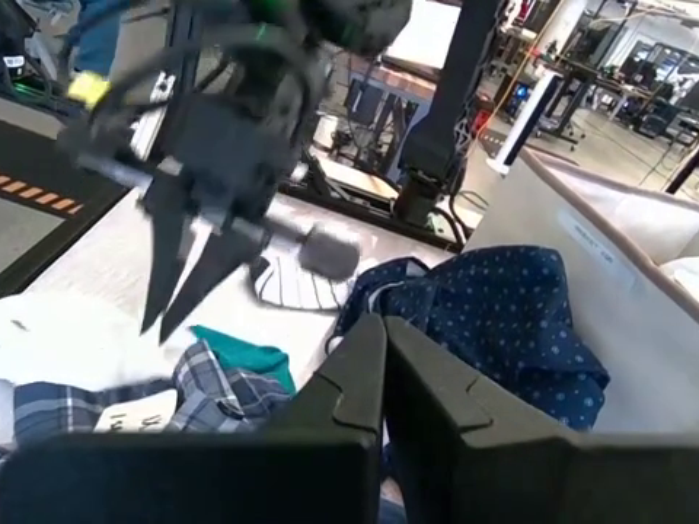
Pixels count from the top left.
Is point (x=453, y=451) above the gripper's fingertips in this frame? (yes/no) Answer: no
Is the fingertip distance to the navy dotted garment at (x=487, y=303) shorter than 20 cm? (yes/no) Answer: no
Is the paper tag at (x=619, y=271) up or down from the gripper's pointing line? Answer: down
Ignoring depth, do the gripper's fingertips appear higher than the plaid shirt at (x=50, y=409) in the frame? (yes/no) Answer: yes
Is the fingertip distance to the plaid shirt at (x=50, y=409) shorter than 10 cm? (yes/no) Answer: no
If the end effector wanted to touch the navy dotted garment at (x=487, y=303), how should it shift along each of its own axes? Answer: right 10.7 cm, then down 10.4 cm, then forward 24.0 cm
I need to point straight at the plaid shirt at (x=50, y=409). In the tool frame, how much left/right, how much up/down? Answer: left 15.0 cm, then down 9.0 cm
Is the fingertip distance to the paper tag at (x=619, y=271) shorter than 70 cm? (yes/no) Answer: yes
